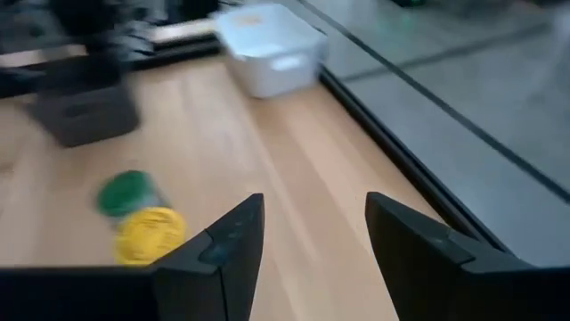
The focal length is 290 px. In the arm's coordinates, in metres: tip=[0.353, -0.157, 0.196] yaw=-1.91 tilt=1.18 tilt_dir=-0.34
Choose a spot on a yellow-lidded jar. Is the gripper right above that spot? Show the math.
Yellow-lidded jar: pixel (150, 234)
Spot straight below the gripper: below the picture
Gap right in the picture: about -0.105 m
Gap up in the picture: about 0.047 m
Picture right, in the arm's axes = (cos(yaw), sin(yaw)) = (cos(-1.91), sin(-1.91)) = (-0.333, -0.943)
Picture up, in the arm's axes = (-sin(yaw), cos(yaw)) = (0.943, -0.333)
Move = gap right * picture right + gap up * picture up = -0.105 * (-0.333, -0.943) + 0.047 * (0.943, -0.333) = (0.079, 0.083) m
New position = tip + move = (0.353, -0.157) + (0.079, 0.083) = (0.432, -0.074) m
Length of the move = sqrt(0.079^2 + 0.083^2) = 0.115 m
Lined up (within 0.02 m)? 0.115 >= 0.02, so no
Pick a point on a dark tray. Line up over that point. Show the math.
Dark tray: pixel (85, 112)
Spot straight below the gripper: below the picture
Gap right in the picture: about -0.276 m
Gap up in the picture: about 0.258 m
Picture right, in the arm's axes = (cos(yaw), sin(yaw)) = (cos(-1.91), sin(-1.91)) = (-0.333, -0.943)
Picture up, in the arm's axes = (-sin(yaw), cos(yaw)) = (0.943, -0.333)
Move = gap right * picture right + gap up * picture up = -0.276 * (-0.333, -0.943) + 0.258 * (0.943, -0.333) = (0.335, 0.174) m
New position = tip + move = (0.353, -0.157) + (0.335, 0.174) = (0.688, 0.017) m
Length of the move = sqrt(0.335^2 + 0.174^2) = 0.377 m
Lined up before the move (within 0.02 m)? 0.377 >= 0.02, so no
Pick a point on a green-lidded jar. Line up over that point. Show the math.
Green-lidded jar: pixel (125, 193)
Spot straight below the gripper: below the picture
Gap right in the picture: about -0.137 m
Gap up in the picture: about 0.084 m
Picture right, in the arm's axes = (cos(yaw), sin(yaw)) = (cos(-1.91), sin(-1.91)) = (-0.333, -0.943)
Picture up, in the arm's axes = (-sin(yaw), cos(yaw)) = (0.943, -0.333)
Move = gap right * picture right + gap up * picture up = -0.137 * (-0.333, -0.943) + 0.084 * (0.943, -0.333) = (0.125, 0.101) m
New position = tip + move = (0.353, -0.157) + (0.125, 0.101) = (0.478, -0.056) m
Length of the move = sqrt(0.125^2 + 0.101^2) = 0.161 m
Lined up before the move (within 0.02 m)? 0.161 >= 0.02, so no
